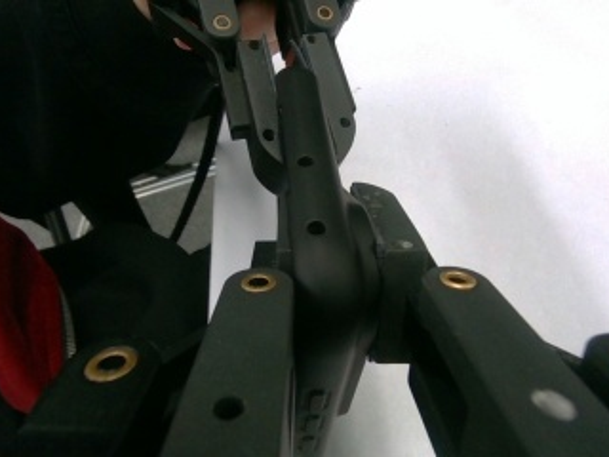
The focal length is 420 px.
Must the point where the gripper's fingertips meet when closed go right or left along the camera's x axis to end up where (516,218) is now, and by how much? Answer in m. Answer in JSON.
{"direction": "right", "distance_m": 0.116}

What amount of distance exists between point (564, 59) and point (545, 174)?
11.6 centimetres

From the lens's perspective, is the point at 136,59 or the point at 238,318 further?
the point at 136,59

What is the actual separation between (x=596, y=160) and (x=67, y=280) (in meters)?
0.377

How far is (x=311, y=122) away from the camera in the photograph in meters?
0.098

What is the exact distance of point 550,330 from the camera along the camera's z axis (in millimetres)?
201

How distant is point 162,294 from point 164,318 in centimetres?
2.1

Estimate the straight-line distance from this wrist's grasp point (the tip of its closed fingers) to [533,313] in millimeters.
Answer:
148

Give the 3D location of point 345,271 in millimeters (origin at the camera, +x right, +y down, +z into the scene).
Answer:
(7, 8, 75)

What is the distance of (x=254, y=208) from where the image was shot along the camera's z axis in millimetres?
307

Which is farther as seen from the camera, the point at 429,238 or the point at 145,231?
the point at 145,231

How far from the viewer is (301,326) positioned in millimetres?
75

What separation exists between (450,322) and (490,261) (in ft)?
0.612

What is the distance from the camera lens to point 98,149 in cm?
29.6

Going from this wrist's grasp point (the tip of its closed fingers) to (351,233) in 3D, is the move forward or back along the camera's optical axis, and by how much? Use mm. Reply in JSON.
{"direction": "back", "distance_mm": 30}

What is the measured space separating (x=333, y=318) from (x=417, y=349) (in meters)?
0.017

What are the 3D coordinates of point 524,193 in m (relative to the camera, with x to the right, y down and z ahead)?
(0.133, -0.021, 0.250)

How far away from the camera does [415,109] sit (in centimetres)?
32.1

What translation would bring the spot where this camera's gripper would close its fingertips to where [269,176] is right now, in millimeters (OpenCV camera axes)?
(-19, -22, 7)

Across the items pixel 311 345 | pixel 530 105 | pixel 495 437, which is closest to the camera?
pixel 495 437

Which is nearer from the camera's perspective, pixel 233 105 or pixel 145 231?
pixel 233 105

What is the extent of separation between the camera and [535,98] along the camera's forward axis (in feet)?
0.958

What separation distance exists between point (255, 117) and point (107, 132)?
0.696 feet

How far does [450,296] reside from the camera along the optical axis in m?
0.068

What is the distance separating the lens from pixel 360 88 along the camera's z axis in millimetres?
355

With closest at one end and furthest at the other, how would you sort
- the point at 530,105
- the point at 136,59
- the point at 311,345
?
the point at 311,345 → the point at 136,59 → the point at 530,105

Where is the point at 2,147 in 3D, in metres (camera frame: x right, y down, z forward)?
(-0.205, -0.055, 0.279)
